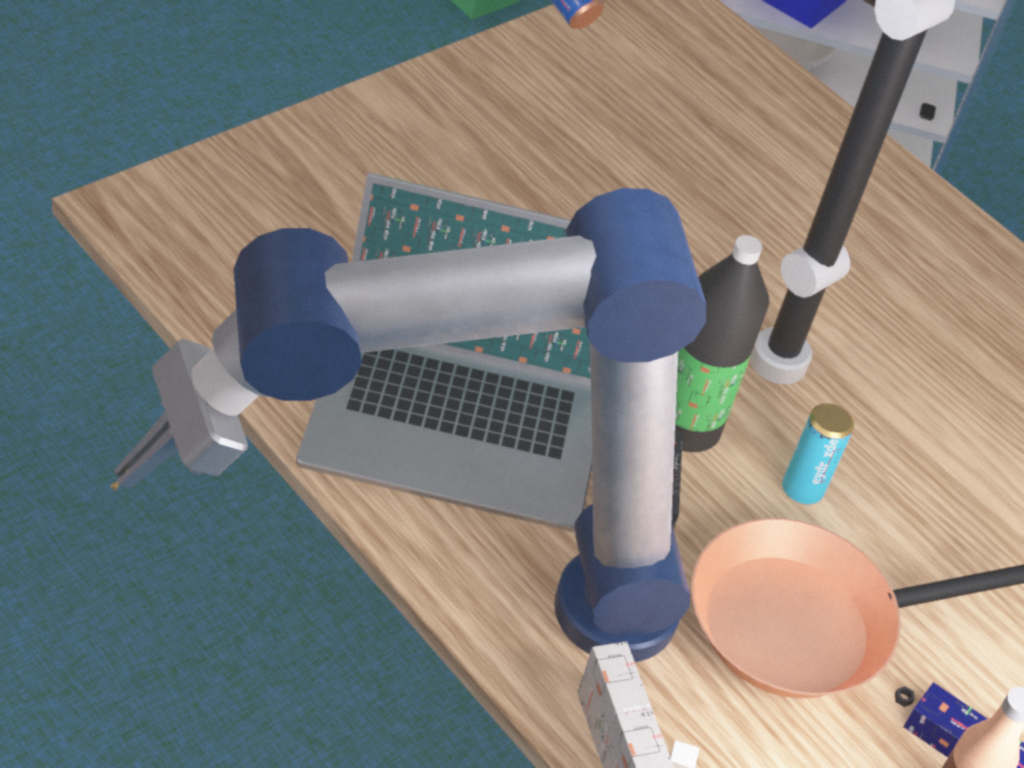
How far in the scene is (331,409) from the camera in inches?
85.71

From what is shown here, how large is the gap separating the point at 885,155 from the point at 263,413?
3.440ft

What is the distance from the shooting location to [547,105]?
2636 mm

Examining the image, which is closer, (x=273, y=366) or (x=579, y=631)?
(x=273, y=366)

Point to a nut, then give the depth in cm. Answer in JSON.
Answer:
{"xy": [901, 699], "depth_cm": 202.5}

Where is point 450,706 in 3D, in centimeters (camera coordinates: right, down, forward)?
(-9.5, 49.6, 281.4)

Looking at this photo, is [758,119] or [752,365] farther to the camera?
[758,119]

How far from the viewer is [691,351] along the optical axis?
6.962ft

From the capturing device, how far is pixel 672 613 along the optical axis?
6.462 ft

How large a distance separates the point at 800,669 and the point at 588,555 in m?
0.28

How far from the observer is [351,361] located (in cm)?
162.7

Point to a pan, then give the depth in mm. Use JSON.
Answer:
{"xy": [808, 606], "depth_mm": 2099}

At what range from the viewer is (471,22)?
3967 mm

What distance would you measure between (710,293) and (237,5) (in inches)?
83.02

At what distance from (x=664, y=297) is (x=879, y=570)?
2.149ft

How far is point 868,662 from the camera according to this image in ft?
6.71

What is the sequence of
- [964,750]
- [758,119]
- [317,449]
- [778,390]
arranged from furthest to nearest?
[758,119] → [778,390] → [317,449] → [964,750]

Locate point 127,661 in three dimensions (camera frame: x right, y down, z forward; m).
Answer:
(-0.584, 0.422, 2.781)

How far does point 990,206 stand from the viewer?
3817 mm
